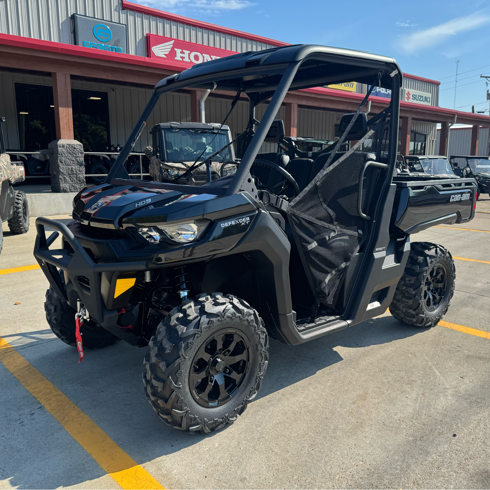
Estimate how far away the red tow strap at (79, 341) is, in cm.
266.2
